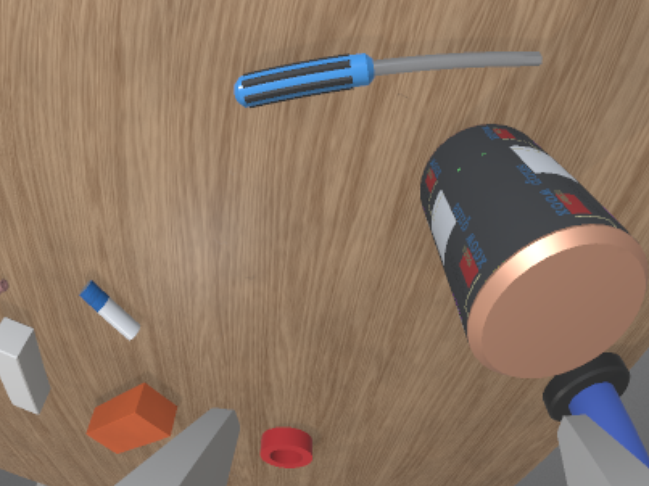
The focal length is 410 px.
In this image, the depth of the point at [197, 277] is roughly 25.5 centimetres.
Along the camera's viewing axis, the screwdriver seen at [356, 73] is 17.0 centimetres out.
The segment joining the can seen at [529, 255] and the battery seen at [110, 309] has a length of 26.1 centimetres.
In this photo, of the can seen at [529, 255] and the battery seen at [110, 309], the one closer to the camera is the can.
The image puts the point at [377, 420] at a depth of 34.3 centimetres.
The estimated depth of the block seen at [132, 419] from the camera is 29.8 centimetres.
